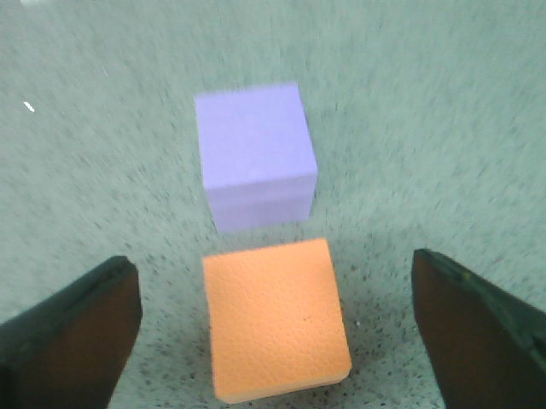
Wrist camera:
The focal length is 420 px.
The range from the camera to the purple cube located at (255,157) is 22.2cm.
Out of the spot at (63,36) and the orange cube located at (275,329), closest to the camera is the orange cube located at (275,329).
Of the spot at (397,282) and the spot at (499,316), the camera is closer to the spot at (499,316).
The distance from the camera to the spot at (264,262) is 19.3cm.
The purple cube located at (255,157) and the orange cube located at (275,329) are 8.8cm apart.
